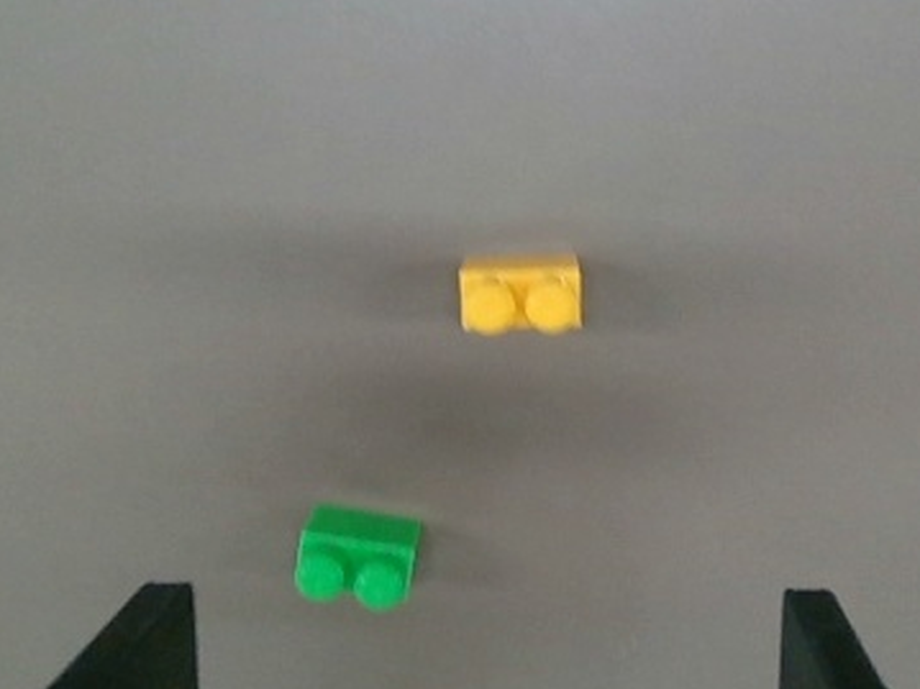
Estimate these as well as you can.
Which way, left or right, should the green brick at (352, 549) be dragged across the image to reach the yellow block at (506, 293)? -> right
Starting from the yellow block at (506, 293), which way in the image do you go to reach the green brick at (352, 549): up or down? -> down
